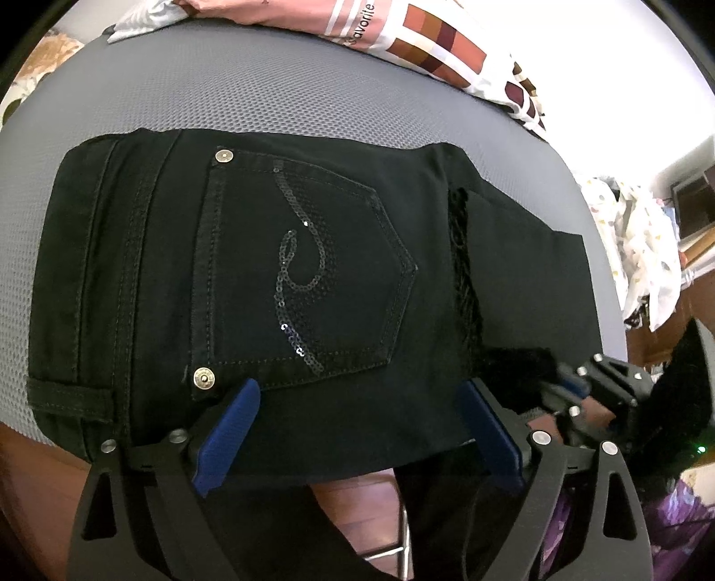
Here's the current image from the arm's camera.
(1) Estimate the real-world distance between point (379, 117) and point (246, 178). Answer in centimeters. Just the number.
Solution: 18.5
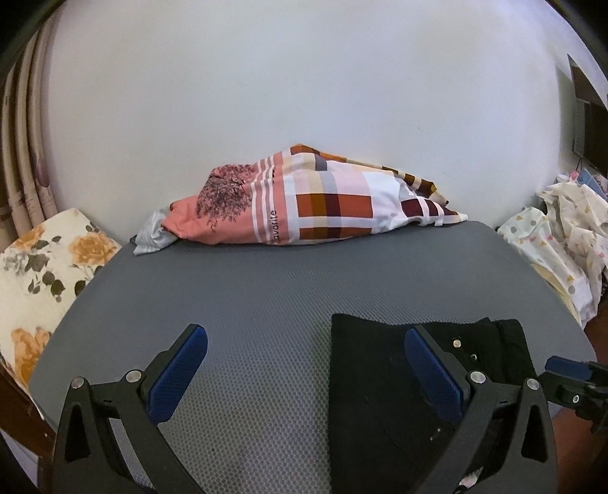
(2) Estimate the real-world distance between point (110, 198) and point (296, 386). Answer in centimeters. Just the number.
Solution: 85.8
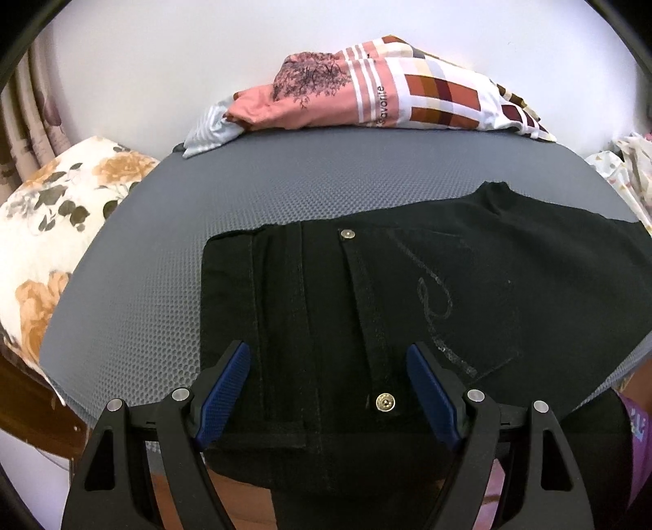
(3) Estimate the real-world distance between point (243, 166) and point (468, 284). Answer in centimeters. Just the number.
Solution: 36.8
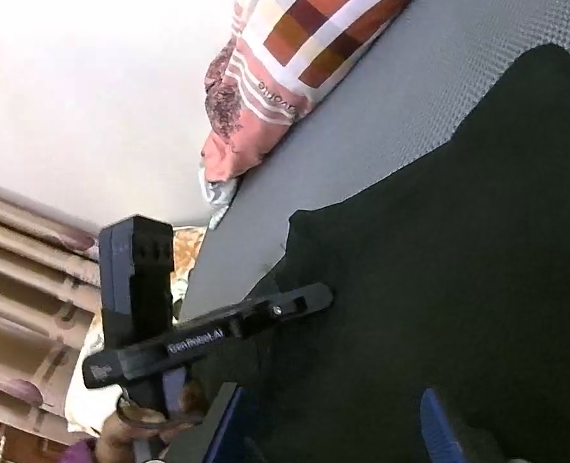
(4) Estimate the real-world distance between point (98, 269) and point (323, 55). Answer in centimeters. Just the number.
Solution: 111.8
